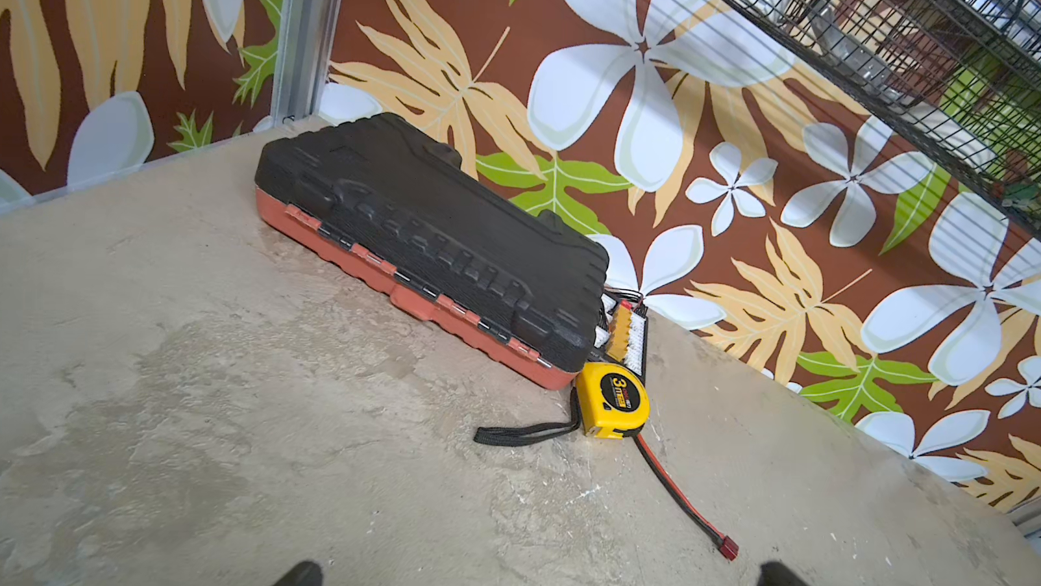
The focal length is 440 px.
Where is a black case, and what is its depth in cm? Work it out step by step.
Position in the image: (370, 177)
Opposite edges: (299, 135), (598, 321)
Size in pixels = √((598 - 299)² + (321 - 135)²) = 352 px
Actual size ≈ 25.9 cm
Depth = focal length · actual size / size in pixels = 440 · 25.9 / 352 = 32.4 cm
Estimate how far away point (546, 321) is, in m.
0.31
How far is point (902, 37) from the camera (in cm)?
35.6
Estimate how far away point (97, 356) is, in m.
0.21
